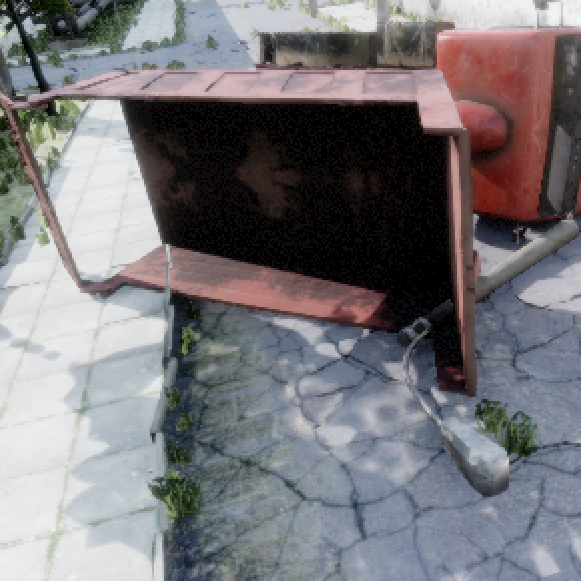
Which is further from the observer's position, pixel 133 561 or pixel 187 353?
pixel 187 353

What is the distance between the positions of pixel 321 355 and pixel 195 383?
1.64 m

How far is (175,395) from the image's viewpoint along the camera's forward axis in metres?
8.01

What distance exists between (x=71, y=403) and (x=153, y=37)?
36.7m

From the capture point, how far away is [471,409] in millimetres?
6934

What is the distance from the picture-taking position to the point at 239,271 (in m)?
10.8

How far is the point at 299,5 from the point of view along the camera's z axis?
4462 centimetres

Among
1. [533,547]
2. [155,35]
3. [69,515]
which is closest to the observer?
[533,547]

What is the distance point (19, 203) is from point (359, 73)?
34.2 feet

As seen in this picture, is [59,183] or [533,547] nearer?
[533,547]

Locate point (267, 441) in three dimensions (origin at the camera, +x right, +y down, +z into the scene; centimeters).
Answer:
(-22, 170, 721)

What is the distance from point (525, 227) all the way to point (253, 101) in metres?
5.50

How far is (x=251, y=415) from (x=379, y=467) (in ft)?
5.94

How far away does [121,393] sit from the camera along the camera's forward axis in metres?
8.54

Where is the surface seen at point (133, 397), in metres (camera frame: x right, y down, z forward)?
(-1.91, 1.36, 8.41)

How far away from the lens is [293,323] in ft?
30.5

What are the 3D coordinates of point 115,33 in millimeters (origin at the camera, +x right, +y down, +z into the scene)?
(-10481, -15856, 42315)

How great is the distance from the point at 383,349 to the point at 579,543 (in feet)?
11.6

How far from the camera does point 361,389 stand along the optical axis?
7.70m

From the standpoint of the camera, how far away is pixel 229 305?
33.1 feet

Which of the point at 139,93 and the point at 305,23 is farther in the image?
the point at 305,23

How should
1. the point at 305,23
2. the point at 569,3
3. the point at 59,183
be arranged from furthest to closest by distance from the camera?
the point at 305,23 > the point at 569,3 > the point at 59,183

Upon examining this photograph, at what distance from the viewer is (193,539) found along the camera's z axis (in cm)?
620
